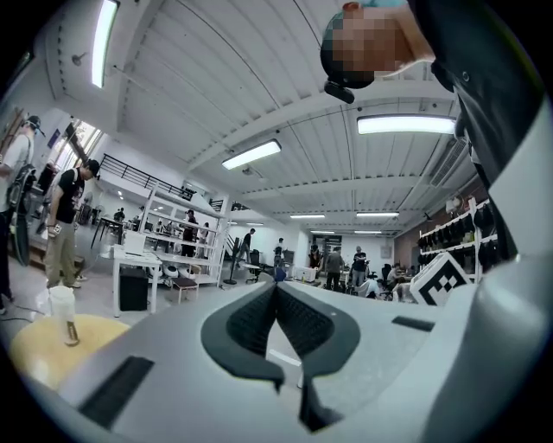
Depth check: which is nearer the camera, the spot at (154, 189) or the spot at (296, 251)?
spot at (154, 189)
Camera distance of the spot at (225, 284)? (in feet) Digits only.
11.2
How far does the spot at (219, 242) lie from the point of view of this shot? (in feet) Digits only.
11.9
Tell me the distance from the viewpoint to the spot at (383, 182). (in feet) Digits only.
7.4
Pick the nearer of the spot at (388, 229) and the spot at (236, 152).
spot at (236, 152)
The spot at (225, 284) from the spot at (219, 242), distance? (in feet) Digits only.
4.0
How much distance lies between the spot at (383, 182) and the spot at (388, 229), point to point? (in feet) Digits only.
10.1
